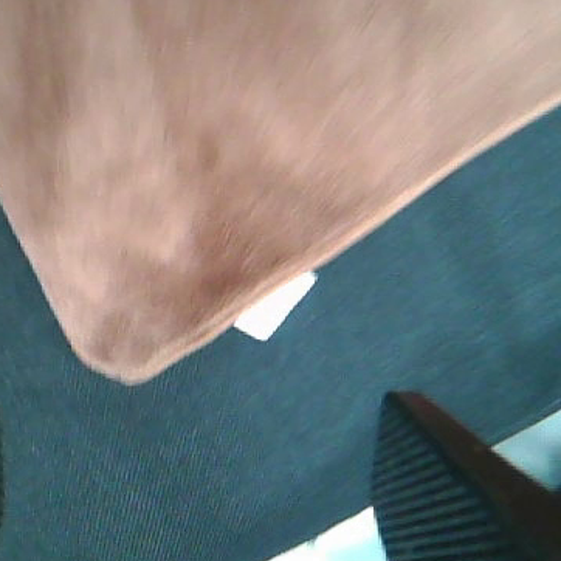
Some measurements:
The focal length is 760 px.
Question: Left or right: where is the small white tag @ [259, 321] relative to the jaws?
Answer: right

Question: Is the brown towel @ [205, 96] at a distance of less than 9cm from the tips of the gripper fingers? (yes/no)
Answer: no

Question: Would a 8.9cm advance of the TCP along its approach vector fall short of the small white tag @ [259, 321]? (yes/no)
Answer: yes

